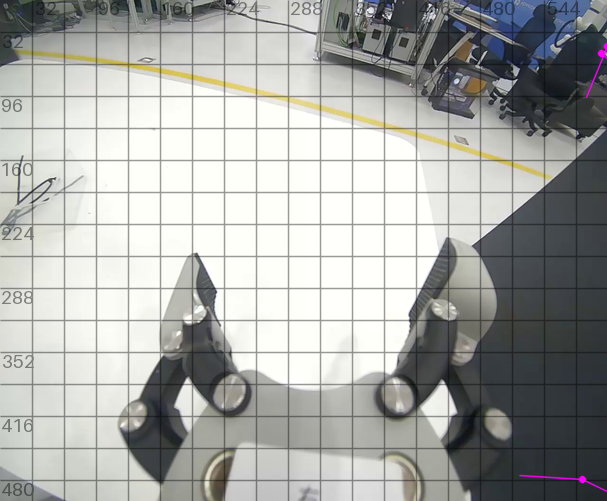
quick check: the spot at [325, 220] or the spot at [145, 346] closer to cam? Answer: the spot at [145, 346]
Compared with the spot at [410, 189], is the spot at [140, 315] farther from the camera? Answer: no
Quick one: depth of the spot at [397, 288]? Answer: about 275 millimeters
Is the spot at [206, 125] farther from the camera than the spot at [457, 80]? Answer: no
